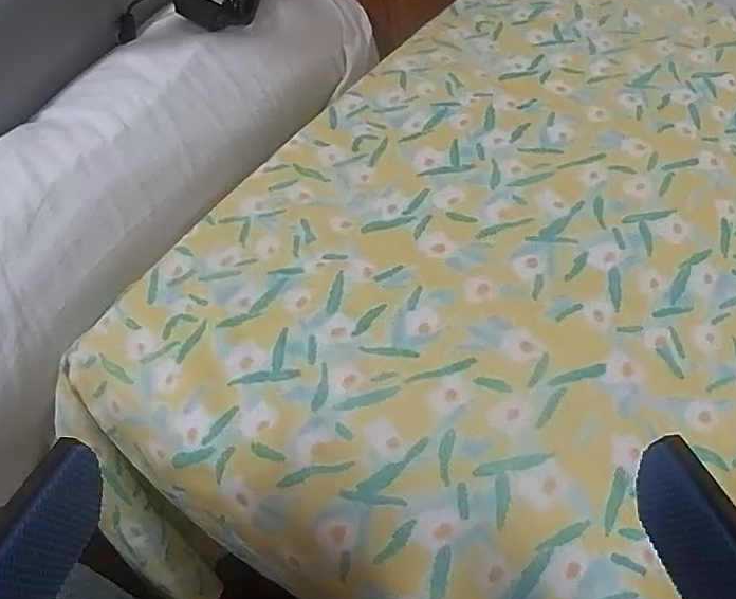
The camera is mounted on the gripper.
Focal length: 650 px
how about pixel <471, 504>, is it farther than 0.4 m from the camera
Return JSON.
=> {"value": false}
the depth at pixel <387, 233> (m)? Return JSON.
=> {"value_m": 0.348}
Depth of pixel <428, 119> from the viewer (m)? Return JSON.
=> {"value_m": 0.404}
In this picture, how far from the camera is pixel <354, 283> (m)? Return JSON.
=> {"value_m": 0.329}
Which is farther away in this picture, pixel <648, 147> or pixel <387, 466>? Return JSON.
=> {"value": "pixel <648, 147>"}
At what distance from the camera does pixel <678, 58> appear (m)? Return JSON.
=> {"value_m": 0.415}
